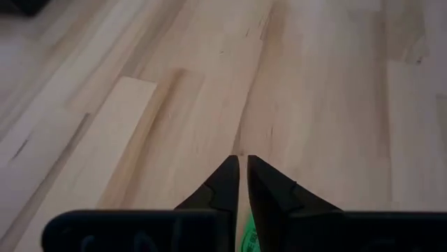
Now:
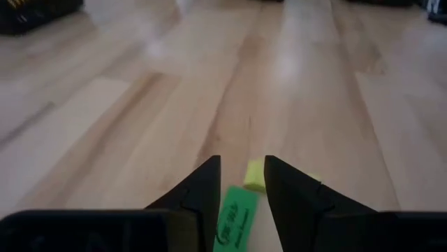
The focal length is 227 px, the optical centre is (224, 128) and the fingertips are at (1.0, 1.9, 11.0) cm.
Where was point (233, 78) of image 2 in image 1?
[257, 72]
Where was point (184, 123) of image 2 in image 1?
[211, 135]
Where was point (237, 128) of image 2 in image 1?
[260, 139]
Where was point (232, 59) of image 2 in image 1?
[256, 44]
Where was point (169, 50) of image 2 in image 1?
[189, 36]
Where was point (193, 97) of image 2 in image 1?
[218, 102]
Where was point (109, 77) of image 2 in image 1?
[134, 76]
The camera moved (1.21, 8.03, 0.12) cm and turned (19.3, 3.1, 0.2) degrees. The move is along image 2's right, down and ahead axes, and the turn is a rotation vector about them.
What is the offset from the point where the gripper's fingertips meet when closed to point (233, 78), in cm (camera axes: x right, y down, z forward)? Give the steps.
In image 1: (257, 72)
Lens distortion: small
With the camera's turn undone = (257, 72) rotated by (-19.3, -3.1, -0.2) degrees = (244, 150)
Shift in y = 150 - 78 = 72 px
Pixels from centre = 150 - 128 = 22 px
Depth = (focal length * move down - pixels from centre * move ahead) / shift = (227 * 8.03 - 22 * 0.12) / 72 = (1822.81 - 2.64) / 72 = 1820.17 / 72 = 25.3 cm
Right of the camera = (x - centre x) * depth / focal length = (233 - 224) * 25.3 / 227 = 1.0 cm
Down from the camera = (y - centre y) * depth / focal length = (78 - 128) * 25.3 / 227 = -5.6 cm
From the fingertips = (right, down, depth) - fingertips = (1.0, -5.6, 25.3) - (1.0, 1.9, 11.0) = (0.0, -7.5, 14.3) cm
Between the fingers? no
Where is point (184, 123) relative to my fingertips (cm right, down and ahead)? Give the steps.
In image 1: (211, 135)
Lens distortion: small
With the camera's turn undone = (211, 135) rotated by (-19.3, -3.1, -0.2) degrees = (197, 216)
Shift in y = 216 - 123 = 93 px
Pixels from centre = 216 - 128 = 88 px
Depth = (focal length * move down - pixels from centre * move ahead) / shift = (227 * 8.03 - 88 * 0.12) / 93 = (1822.81 - 10.56) / 93 = 1812.25 / 93 = 19.5 cm
Right of the camera = (x - centre x) * depth / focal length = (184 - 224) * 19.5 / 227 = -3.4 cm
Down from the camera = (y - centre y) * depth / focal length = (123 - 128) * 19.5 / 227 = -0.4 cm
From the fingertips = (right, down, depth) - fingertips = (-3.4, -0.4, 19.5) - (1.0, 1.9, 11.0) = (-4.4, -2.3, 8.5) cm
Between the fingers? no
